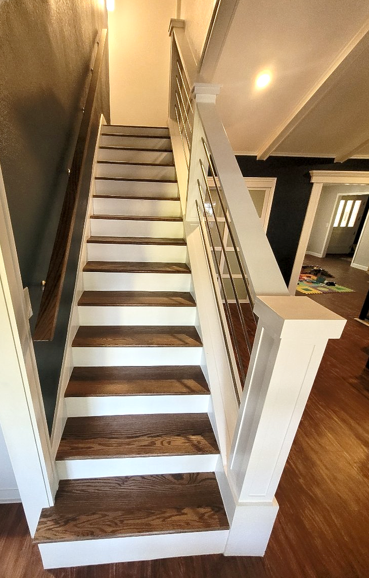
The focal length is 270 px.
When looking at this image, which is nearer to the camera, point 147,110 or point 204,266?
point 204,266

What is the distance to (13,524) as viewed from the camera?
1322 millimetres

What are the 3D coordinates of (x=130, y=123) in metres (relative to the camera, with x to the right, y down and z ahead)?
(-0.88, -2.68, 4.39)

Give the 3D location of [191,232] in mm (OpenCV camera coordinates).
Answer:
(53, -408, 1953)

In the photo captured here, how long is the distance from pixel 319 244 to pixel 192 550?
29.1 feet

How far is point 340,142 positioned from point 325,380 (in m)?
2.89

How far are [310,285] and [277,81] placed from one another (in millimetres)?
4096

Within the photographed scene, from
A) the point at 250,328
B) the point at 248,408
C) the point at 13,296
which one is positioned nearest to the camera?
the point at 13,296

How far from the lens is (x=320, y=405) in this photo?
87.0 inches

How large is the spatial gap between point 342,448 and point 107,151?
3072 millimetres

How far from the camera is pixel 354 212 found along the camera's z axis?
27.5ft

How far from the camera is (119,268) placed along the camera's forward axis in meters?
1.84

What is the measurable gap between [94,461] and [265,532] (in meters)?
0.81

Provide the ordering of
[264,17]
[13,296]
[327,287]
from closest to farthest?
[13,296] < [264,17] < [327,287]

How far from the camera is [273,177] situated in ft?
12.5

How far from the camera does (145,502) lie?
122 cm

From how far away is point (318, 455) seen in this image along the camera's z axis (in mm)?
1761

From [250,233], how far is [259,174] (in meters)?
3.17

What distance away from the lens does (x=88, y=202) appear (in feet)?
6.63

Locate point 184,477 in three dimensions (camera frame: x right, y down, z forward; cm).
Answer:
(0, 94, 133)

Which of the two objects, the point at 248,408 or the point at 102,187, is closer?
the point at 248,408

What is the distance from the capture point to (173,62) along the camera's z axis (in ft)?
9.74

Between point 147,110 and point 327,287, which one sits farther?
point 327,287
